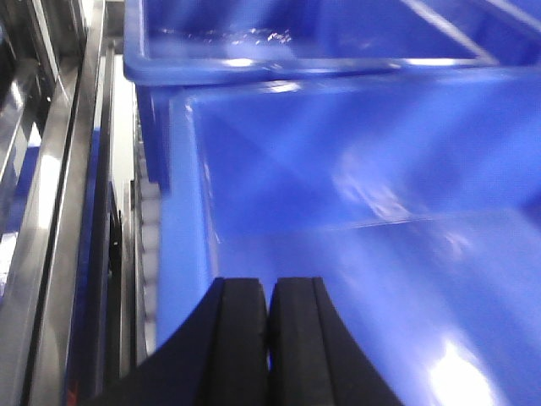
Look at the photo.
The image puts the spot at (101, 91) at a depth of 0.640 meters.
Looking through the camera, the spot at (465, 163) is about 0.412 meters away.
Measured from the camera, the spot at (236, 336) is 0.090 meters away.
